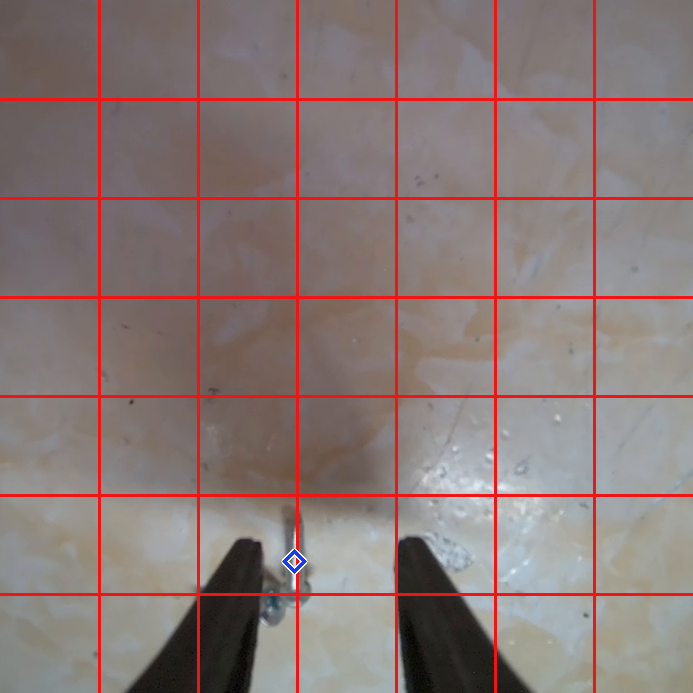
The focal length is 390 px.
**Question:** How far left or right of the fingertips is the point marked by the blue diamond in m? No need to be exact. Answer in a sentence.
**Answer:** The side offset from the fingertips to the point marked by the blue diamond works out to 0.01 metres left.

